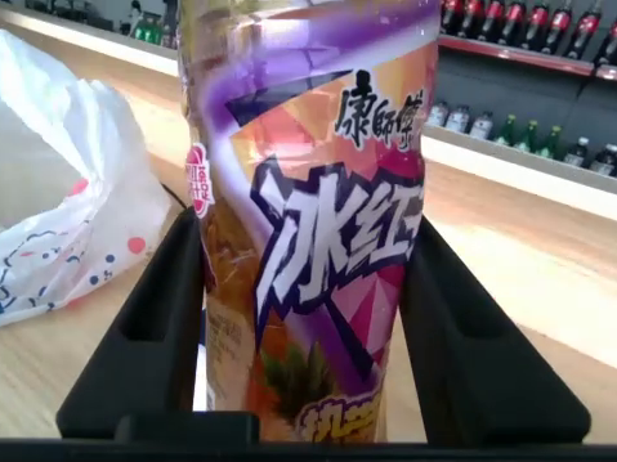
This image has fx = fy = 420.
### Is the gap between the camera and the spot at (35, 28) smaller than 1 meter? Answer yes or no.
yes

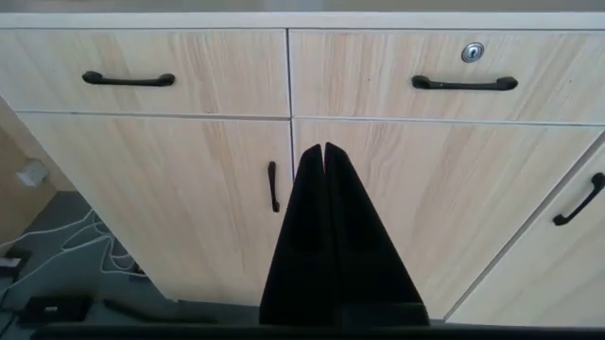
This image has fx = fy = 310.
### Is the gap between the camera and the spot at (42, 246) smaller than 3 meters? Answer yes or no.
yes

